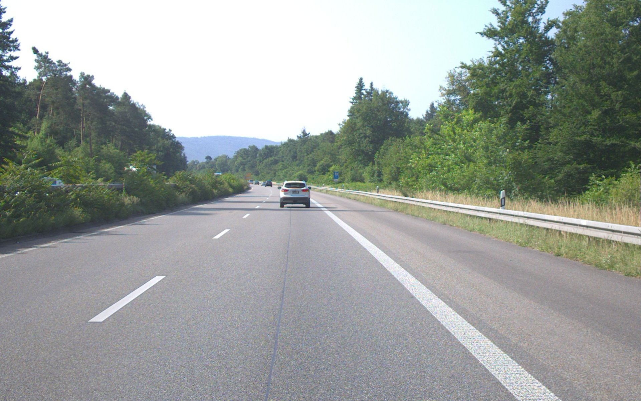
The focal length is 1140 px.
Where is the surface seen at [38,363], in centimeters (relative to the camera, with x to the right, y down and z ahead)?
(-237, 140, 970)

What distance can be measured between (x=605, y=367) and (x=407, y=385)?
2001 millimetres

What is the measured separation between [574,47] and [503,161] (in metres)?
25.9

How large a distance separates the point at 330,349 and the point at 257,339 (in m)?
0.96

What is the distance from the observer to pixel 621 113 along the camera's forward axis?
71.1m

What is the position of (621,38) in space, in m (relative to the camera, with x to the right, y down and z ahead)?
(19.34, -9.99, 73.04)

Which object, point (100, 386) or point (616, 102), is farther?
point (616, 102)

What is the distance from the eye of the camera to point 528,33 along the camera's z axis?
7846cm

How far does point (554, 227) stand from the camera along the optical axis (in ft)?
90.3

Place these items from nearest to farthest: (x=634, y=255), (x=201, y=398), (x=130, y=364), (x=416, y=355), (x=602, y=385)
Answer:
(x=201, y=398) → (x=602, y=385) → (x=130, y=364) → (x=416, y=355) → (x=634, y=255)

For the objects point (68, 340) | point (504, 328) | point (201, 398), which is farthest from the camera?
point (504, 328)

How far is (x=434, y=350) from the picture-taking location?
10.6 m

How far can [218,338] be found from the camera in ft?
37.0

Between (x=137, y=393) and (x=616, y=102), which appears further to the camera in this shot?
(x=616, y=102)

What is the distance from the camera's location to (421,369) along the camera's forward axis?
31.2ft

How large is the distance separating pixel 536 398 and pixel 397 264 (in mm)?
13201

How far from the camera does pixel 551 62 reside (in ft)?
255

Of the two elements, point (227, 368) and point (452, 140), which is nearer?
point (227, 368)

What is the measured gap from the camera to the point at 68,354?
1031 cm

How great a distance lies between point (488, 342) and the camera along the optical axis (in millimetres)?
11185

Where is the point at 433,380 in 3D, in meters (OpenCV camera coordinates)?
(0.91, 1.44, 9.03)

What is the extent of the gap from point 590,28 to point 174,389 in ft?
237

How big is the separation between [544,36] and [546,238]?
172 feet
